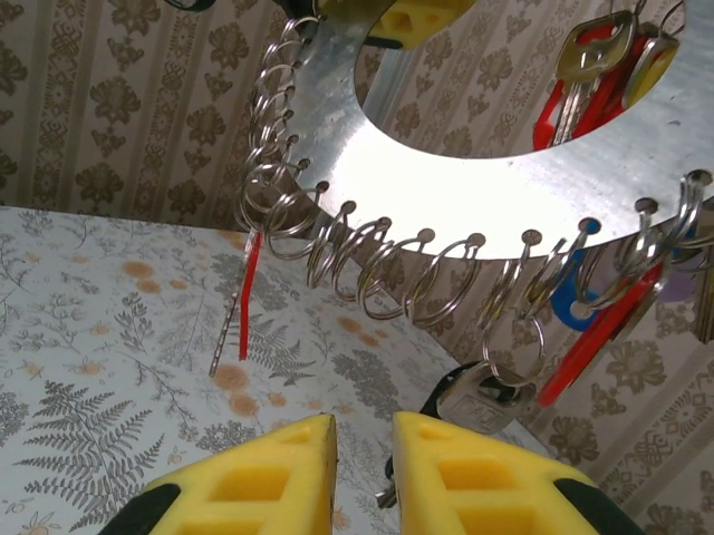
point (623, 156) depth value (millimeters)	92
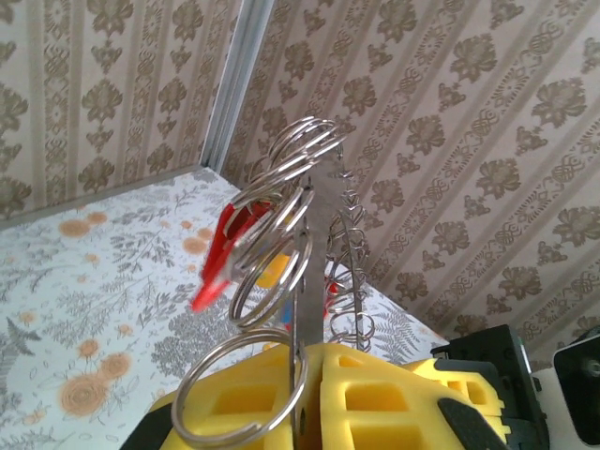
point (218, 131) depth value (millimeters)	836
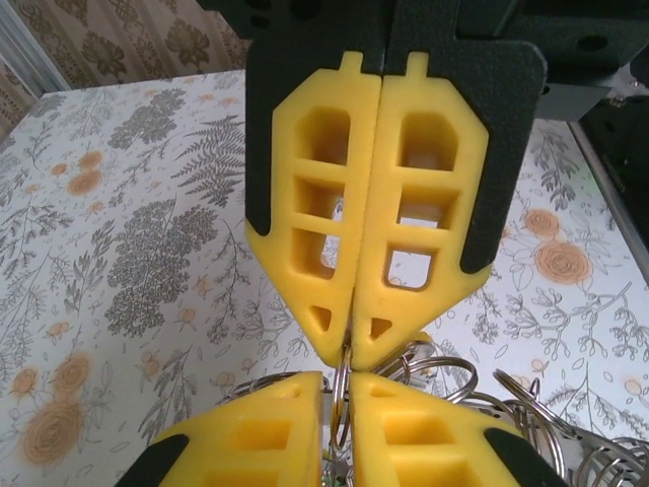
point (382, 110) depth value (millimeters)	72
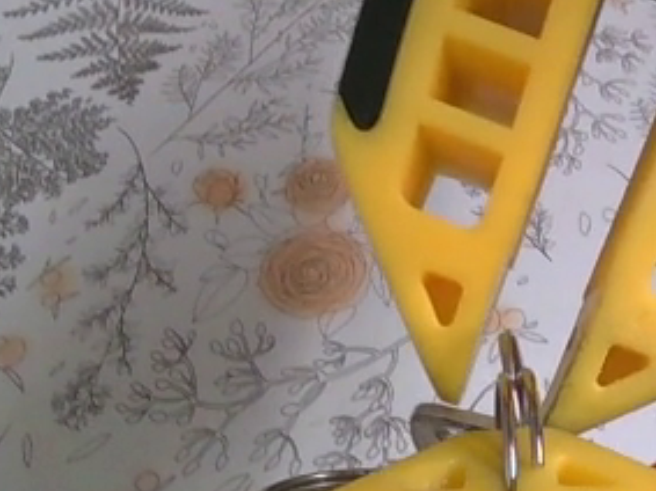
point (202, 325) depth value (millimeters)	333
